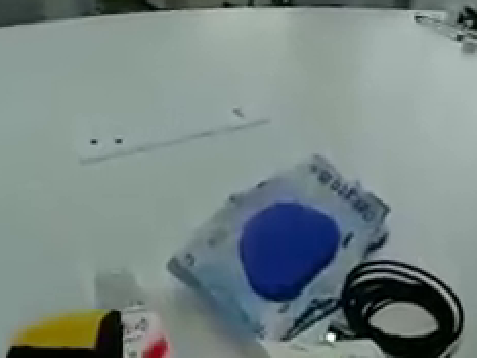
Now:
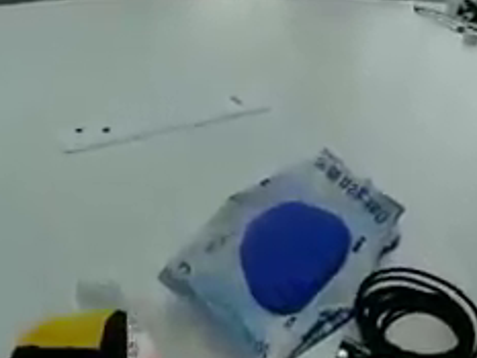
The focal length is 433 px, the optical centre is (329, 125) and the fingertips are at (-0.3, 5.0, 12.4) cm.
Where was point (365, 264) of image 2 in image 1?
[353, 258]
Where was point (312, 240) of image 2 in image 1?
[304, 236]
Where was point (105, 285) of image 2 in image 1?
[117, 274]
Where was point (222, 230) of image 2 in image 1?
[223, 227]
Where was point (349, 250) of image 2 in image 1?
[338, 245]
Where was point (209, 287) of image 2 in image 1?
[211, 277]
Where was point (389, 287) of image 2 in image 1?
[375, 279]
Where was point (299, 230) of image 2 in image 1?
[293, 227]
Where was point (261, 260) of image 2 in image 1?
[257, 254]
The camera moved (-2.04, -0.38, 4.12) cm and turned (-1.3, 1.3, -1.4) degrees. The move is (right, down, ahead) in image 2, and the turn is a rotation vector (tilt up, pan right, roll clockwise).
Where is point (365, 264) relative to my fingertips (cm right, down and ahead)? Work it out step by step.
Same point in image 1: (353, 258)
Lens distortion: small
Corrected for the turn = (353, 258) rotated by (1.3, -1.3, 1.4) degrees = (340, 248)
Shift in x = 340 − 365 = -25 px
Pixels from centre = 340 − 329 = 11 px
Depth = (focal length × move right − pixels from centre × move ahead) / shift = (433 × (-2.04) − 11 × 4.12) / (-25) = (-883.32 − 45.32) / (-25) = -928.64 / (-25) = 37.1 cm
Right of the camera ≈ 3.2 cm
Down from the camera ≈ 12.5 cm
From the fingertips = (right, down, depth) − fingertips = (3.2, 12.5, 37.1) − (-0.3, 5.0, 12.4) = (3.5, 7.5, 24.7) cm
Between the fingers? no
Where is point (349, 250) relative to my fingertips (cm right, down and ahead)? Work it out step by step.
Same point in image 1: (338, 245)
Lens distortion: small
Corrected for the turn = (338, 245) rotated by (1.3, -1.3, 1.4) degrees = (325, 235)
Shift in x = 325 − 349 = -24 px
Pixels from centre = 325 − 329 = -4 px
Depth = (focal length × move right − pixels from centre × move ahead) / shift = (433 × (-2.04) − (-4) × 4.12) / (-24) = (-883.32 − (-16.48)) / (-24) = -866.84 / (-24) = 36.1 cm
Right of the camera ≈ 1.7 cm
Down from the camera ≈ 10.8 cm
From the fingertips = (right, down, depth) − fingertips = (1.7, 10.8, 36.1) − (-0.3, 5.0, 12.4) = (2.0, 5.8, 23.7) cm
Between the fingers? no
